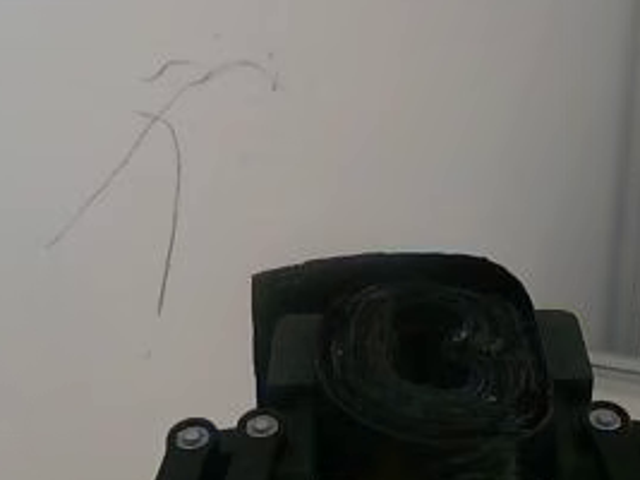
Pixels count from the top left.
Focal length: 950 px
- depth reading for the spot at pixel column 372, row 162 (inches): 26
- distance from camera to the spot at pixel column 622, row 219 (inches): 45
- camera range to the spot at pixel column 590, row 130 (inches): 39
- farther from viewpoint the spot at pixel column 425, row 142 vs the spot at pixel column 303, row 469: spot at pixel column 425, row 142
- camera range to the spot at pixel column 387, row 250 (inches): 27
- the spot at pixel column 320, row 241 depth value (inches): 24
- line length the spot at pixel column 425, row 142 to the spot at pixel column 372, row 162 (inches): 3
